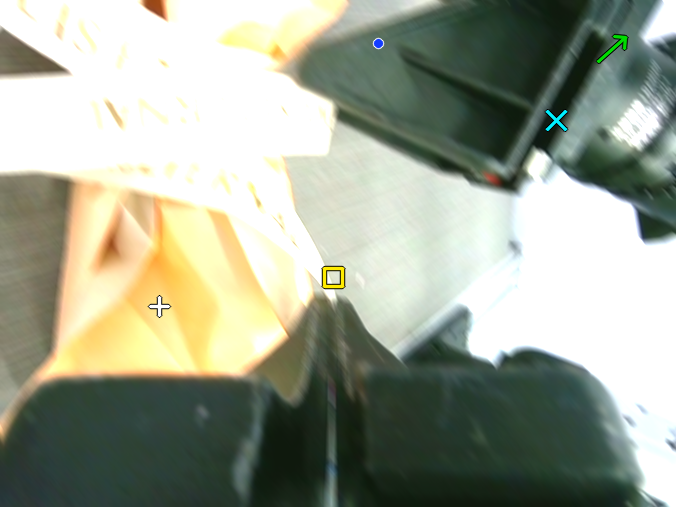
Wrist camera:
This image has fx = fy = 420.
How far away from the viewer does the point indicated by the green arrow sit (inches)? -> 5.4 inches
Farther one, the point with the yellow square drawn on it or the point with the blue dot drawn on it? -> the point with the yellow square drawn on it
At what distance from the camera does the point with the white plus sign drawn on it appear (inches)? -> 6.4 inches
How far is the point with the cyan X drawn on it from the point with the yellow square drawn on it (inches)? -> 7.6 inches
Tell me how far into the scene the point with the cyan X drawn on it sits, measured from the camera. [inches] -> 5.8 inches
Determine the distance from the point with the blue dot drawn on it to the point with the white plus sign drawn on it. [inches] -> 5.0 inches
